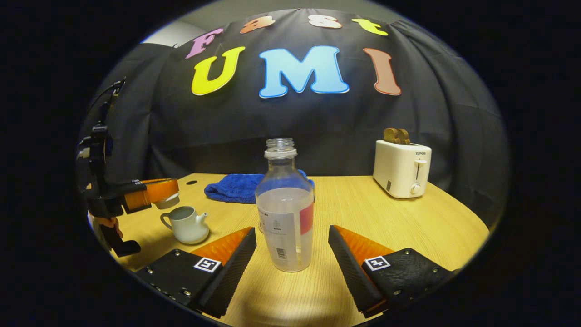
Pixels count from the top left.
The camera sees the white toaster at (402,168) at a depth of 28.3 cm.
Looking through the camera, the open teapot at (186,224) is about 19.3 cm away.
The wooden table at (408,222) appears at a camera distance of 20.7 cm.
The range from the camera to pixel (284,123) is 55.9 cm.
Along the camera's viewing axis, pixel (382,82) is 42.9 cm out.
Of pixel (349,128) and pixel (371,184), the one sitting further away is pixel (349,128).
In camera coordinates, pixel (234,252) has a depth of 8.8 cm.
In this image, the depth of pixel (361,155) is roughly 53.1 cm.
